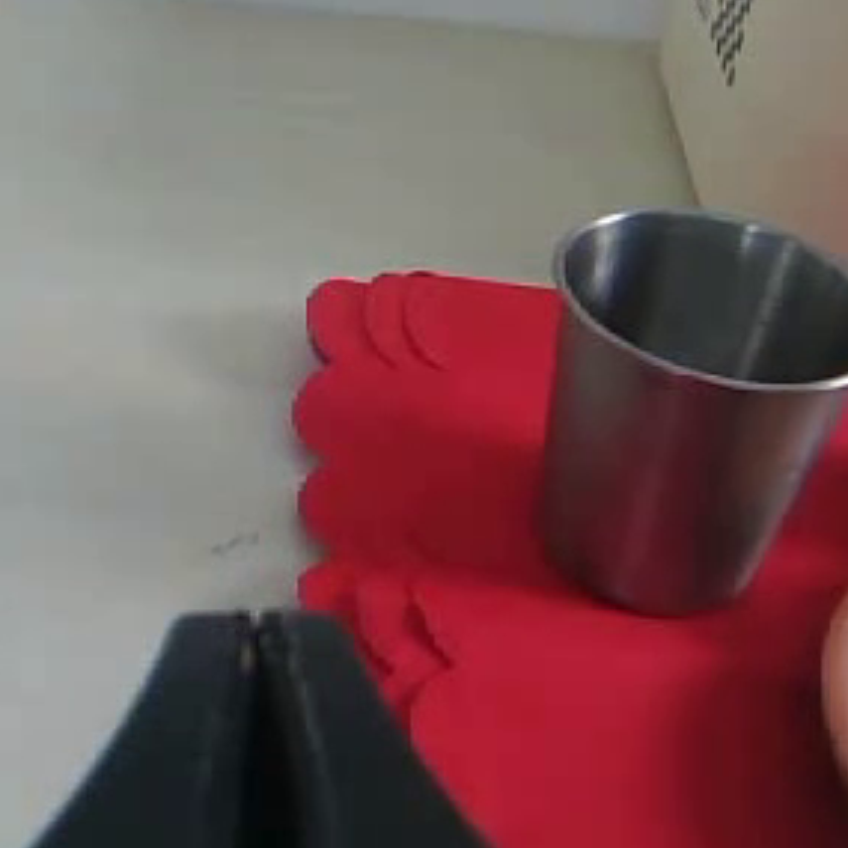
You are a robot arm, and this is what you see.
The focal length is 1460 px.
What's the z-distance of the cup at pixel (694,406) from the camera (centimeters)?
about 31.9 centimeters
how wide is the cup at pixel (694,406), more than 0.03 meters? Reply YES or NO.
YES
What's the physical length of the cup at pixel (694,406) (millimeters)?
about 101 millimeters
